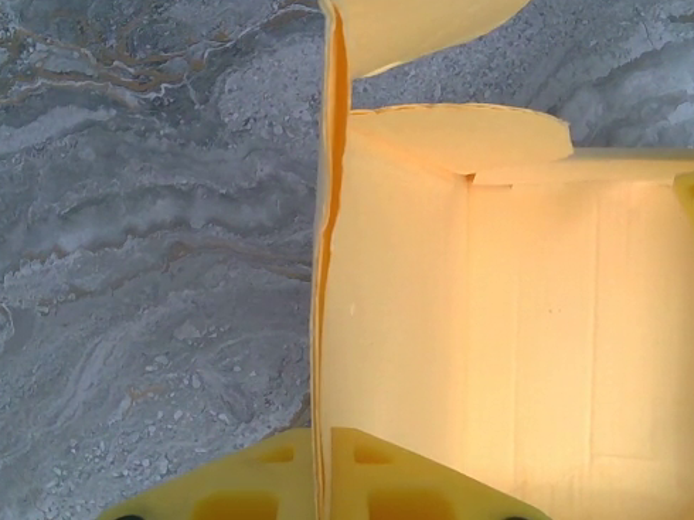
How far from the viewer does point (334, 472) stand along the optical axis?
0.243 ft

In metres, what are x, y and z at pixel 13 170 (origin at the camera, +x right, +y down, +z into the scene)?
(-0.143, -0.038, 0.228)

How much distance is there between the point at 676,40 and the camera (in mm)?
235

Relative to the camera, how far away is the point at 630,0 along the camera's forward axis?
0.23 meters

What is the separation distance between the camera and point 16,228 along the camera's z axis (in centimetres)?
22.8

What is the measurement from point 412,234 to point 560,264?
70 mm

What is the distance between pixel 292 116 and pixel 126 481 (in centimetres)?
16.8

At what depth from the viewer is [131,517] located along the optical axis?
0.06 metres

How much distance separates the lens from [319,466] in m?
0.07

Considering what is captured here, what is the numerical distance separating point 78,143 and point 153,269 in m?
0.06

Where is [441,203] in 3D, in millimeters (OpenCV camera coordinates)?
(32, -20, 195)

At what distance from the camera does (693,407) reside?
0.21m

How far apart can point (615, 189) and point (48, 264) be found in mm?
229

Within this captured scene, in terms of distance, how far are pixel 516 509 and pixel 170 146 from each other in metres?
0.20

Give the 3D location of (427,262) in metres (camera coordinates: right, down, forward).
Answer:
(0.026, 0.001, 0.186)

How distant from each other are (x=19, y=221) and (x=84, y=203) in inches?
1.16

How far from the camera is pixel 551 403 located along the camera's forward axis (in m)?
0.22

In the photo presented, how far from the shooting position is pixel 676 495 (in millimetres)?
214
